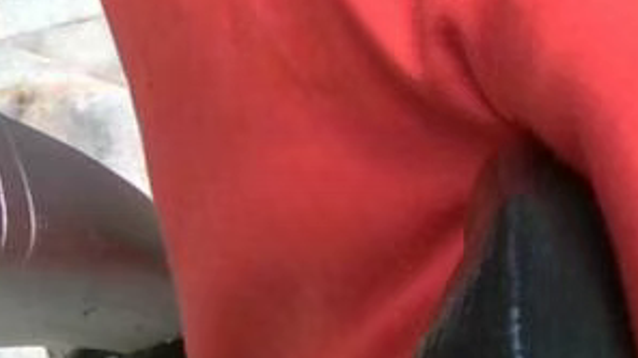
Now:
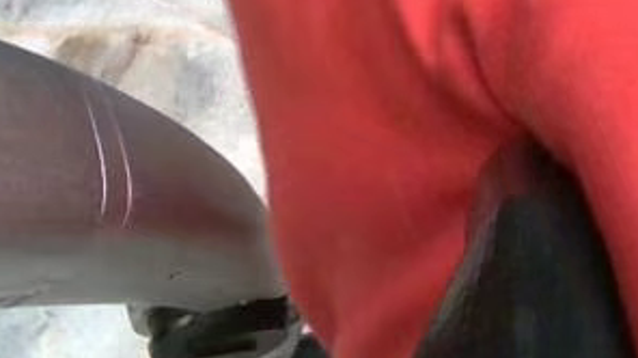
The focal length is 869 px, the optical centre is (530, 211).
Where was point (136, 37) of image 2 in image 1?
[20, 97]
